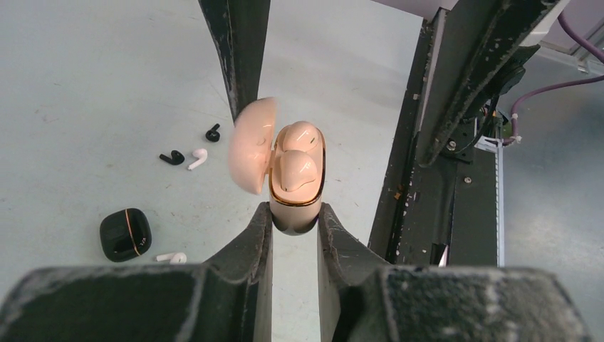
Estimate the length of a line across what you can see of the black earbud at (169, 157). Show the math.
Physical size ≈ 3.0 cm
Edges: (159, 157), (184, 157)
Size in pixels = 184 − 159 = 25 px
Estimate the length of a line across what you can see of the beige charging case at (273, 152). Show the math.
Physical size ≈ 4.8 cm
Edges: (239, 115), (320, 203)
Size in pixels = √((320 − 239)² + (203 − 115)²) = 120 px
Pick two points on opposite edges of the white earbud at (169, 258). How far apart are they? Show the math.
Physical size ≈ 3.2 cm
Edges: (155, 259), (186, 257)
Size in pixels = √((186 − 155)² + (259 − 257)²) = 31 px
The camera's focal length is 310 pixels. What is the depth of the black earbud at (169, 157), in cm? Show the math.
Distance = focal length × physical size ÷ size in pixels = 310 × 3.0 ÷ 25 = 37.2 cm
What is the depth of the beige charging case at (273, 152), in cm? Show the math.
Distance = focal length × physical size ÷ size in pixels = 310 × 4.8 ÷ 120 = 12.4 cm
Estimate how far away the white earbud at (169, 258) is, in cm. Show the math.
Distance = focal length × physical size ÷ size in pixels = 310 × 3.2 ÷ 31 = 32.0 cm
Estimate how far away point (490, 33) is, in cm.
10.3
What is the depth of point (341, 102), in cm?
47.4
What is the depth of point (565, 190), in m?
0.44
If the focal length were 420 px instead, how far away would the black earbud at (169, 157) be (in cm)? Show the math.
Distance = focal length × physical size ÷ size in pixels = 420 × 3.0 ÷ 25 = 50.4 cm
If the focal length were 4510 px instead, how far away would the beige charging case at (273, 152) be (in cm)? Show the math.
Distance = focal length × physical size ÷ size in pixels = 4510 × 4.8 ÷ 120 = 180.4 cm
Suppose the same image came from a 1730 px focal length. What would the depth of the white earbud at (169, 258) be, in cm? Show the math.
Distance = focal length × physical size ÷ size in pixels = 1730 × 3.2 ÷ 31 = 178.6 cm
